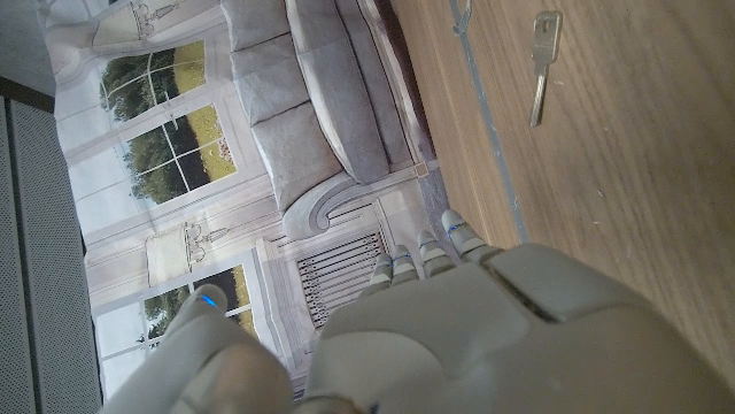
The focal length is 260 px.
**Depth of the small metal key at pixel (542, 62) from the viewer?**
about 17.7 cm

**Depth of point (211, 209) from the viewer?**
about 58.7 cm

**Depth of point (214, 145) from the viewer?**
about 57.7 cm

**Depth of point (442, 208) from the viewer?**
about 52.9 cm

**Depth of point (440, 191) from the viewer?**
about 53.0 cm

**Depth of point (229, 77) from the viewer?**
about 57.0 cm

